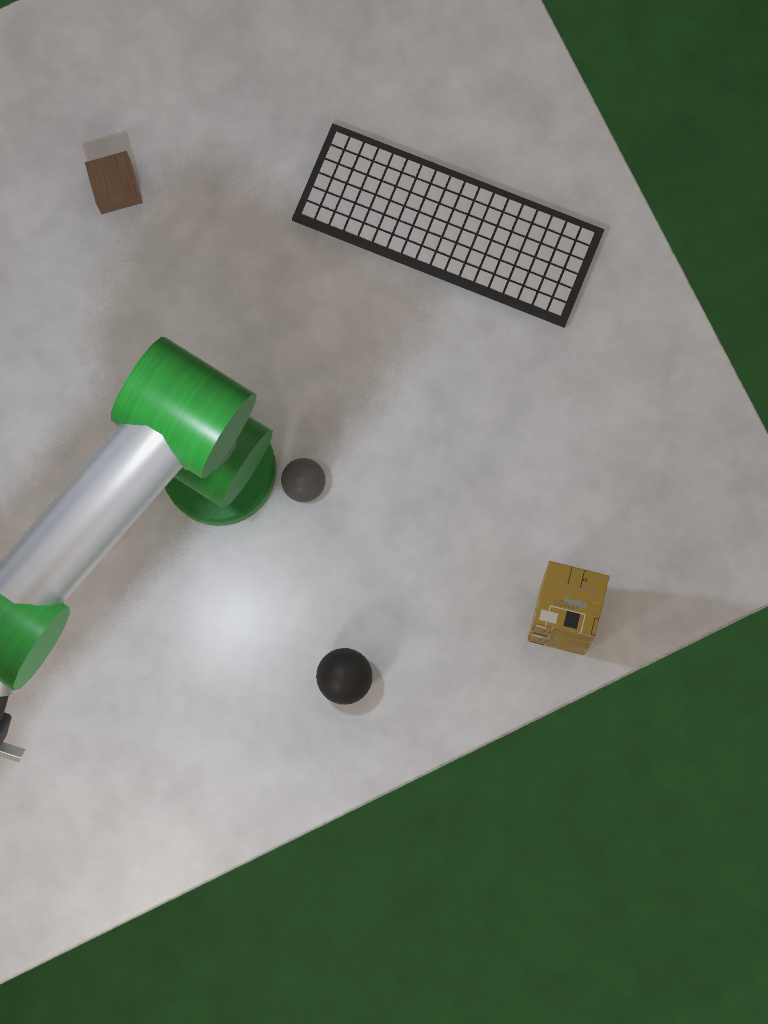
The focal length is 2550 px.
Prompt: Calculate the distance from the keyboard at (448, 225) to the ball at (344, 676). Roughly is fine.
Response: About 0.6 m

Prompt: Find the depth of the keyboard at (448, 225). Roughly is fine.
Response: About 3.1 m

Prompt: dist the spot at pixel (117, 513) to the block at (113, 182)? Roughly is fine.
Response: About 0.6 m

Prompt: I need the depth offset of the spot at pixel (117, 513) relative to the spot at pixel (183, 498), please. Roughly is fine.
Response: About -0.4 m

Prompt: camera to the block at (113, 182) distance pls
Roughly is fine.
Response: About 3.1 m

